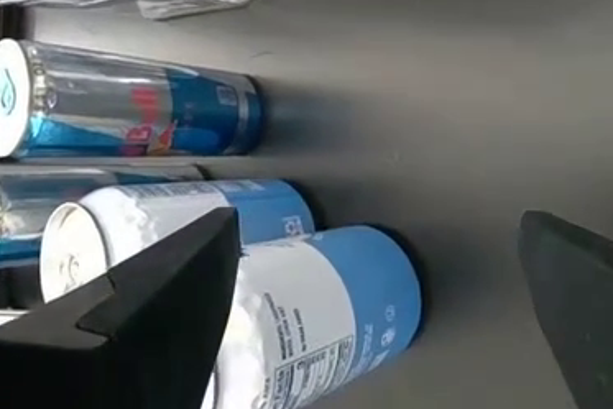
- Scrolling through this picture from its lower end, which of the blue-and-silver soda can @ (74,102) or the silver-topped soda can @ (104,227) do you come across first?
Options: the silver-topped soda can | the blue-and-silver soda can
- the silver-topped soda can
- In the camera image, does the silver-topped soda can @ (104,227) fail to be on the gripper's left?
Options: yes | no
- no
